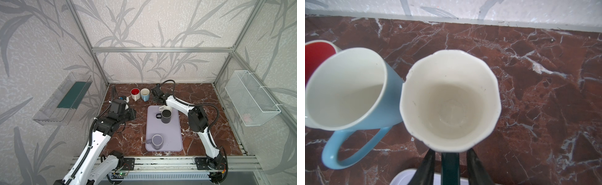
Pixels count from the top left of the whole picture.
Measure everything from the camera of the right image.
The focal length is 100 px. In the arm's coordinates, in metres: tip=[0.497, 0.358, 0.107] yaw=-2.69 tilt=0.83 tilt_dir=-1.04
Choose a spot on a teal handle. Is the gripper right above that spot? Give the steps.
Teal handle: pixel (449, 166)
Spot straight below the gripper: (448, 152)
Error right in the picture ≈ 0.003 m
Error up in the picture ≈ -0.008 m
Picture right, in the arm's axes = (cos(yaw), sin(yaw)) = (cos(-2.69), sin(-2.69)) = (-0.900, -0.436)
Picture up, in the arm's axes = (-sin(yaw), cos(yaw)) = (0.436, -0.900)
Move = error right × picture right + error up × picture up = 0.003 × (-0.900, -0.436) + (-0.008) × (0.436, -0.900) = (-0.006, 0.006) m
Target = tip + move = (0.497, 0.358) + (-0.006, 0.006) = (0.491, 0.364) m
Distance to move = √((-0.006)² + 0.006²) = 0.008 m
Lined up (within 0.02 m)? 0.008 < 0.02, so yes
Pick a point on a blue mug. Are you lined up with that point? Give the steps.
Blue mug: pixel (353, 90)
Spot straight below the gripper: (448, 152)
Error right in the picture ≈ -0.130 m
Error up in the picture ≈ 0.069 m
Picture right, in the arm's axes = (cos(yaw), sin(yaw)) = (cos(-2.69), sin(-2.69)) = (-0.900, -0.436)
Picture up, in the arm's axes = (-sin(yaw), cos(yaw)) = (0.436, -0.900)
Move = error right × picture right + error up × picture up = -0.130 × (-0.900, -0.436) + 0.069 × (0.436, -0.900) = (0.147, -0.005) m
Target = tip + move = (0.497, 0.358) + (0.147, -0.005) = (0.644, 0.353) m
Distance to move = √(0.147² + (-0.005)²) = 0.147 m
Lined up (within 0.02 m)? 0.147 ≥ 0.02, so no
